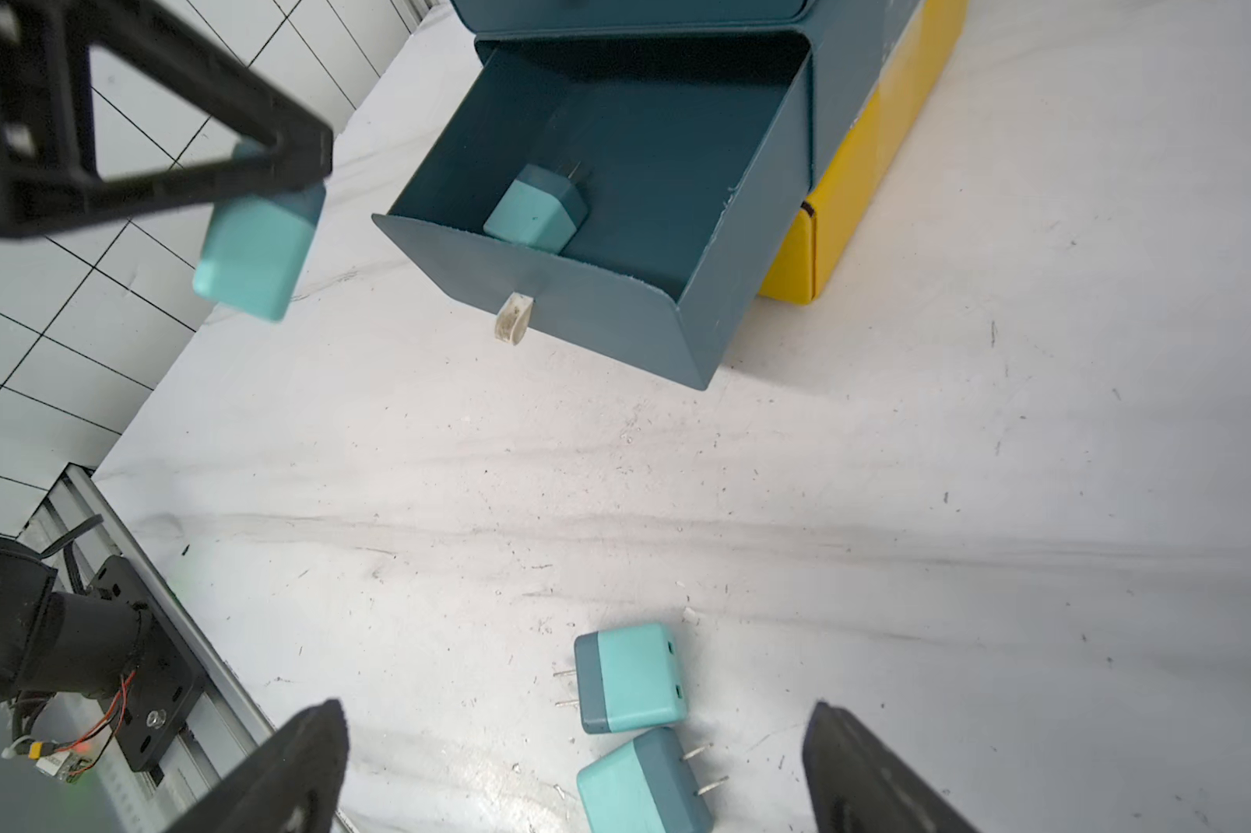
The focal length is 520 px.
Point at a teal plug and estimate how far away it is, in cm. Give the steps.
Position in the image: (648, 812)
Endpoints: (590, 829), (695, 776)
Apparent span = √((695 − 590)² + (829 − 776)²) = 118 px
Actual span ≈ 4.9 cm
Distance = focal length × actual span ÷ apparent span = 520 × 4.9 ÷ 118 = 21.6 cm
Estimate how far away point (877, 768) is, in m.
0.076
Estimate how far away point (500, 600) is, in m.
0.311
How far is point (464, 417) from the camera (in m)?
0.383
